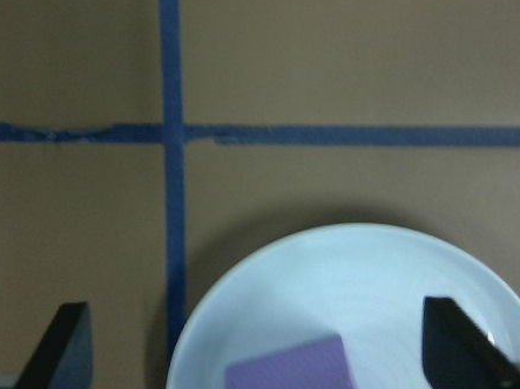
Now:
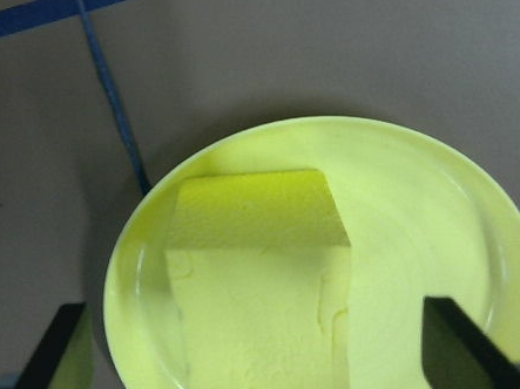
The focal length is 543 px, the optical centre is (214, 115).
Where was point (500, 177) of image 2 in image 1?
out of view
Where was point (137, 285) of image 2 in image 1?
out of view
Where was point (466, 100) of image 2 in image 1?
out of view
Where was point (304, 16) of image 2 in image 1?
out of view
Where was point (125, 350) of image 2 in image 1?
out of view
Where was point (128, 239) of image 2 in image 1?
out of view
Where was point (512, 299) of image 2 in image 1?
out of view
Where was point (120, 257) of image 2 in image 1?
out of view
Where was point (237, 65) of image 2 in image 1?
out of view
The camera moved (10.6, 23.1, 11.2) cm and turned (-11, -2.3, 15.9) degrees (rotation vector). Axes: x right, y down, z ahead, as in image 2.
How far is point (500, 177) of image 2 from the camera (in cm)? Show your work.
Match in image 1: out of view, so can't triangulate
Depth by eye ~ 23.8 cm
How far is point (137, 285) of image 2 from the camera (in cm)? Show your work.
Match in image 1: out of view, so can't triangulate
Depth by eye ~ 24.9 cm
